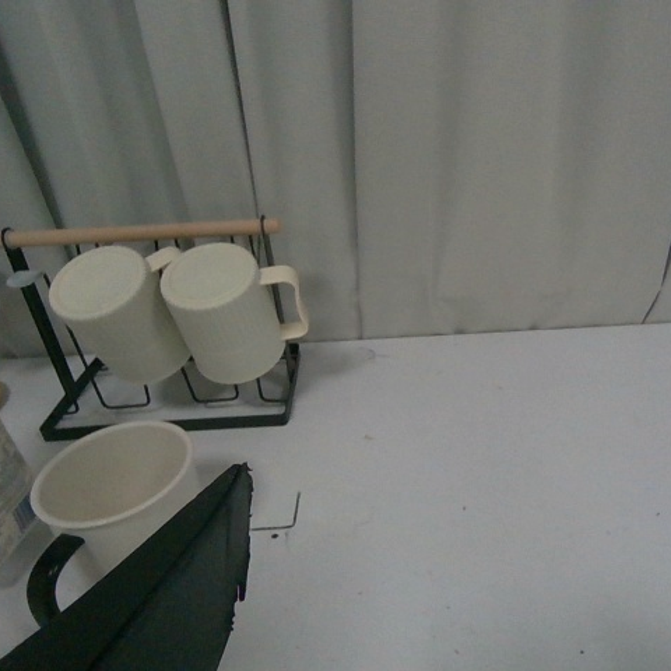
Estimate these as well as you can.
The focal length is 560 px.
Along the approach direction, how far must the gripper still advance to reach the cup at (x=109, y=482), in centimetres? Approx. 21.0cm.
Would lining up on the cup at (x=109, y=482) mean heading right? No.
